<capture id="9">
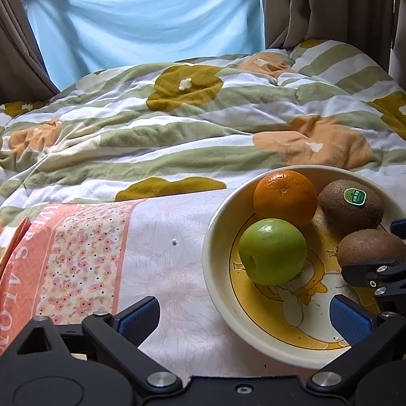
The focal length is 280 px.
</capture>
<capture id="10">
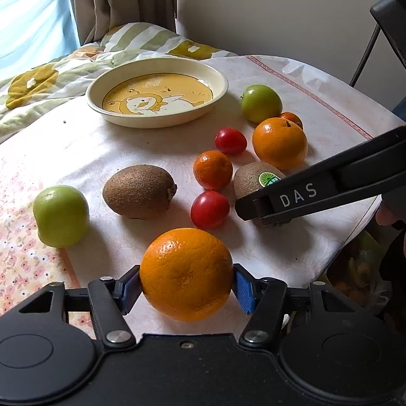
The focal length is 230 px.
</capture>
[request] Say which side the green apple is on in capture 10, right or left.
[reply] left
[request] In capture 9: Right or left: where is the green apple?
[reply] right
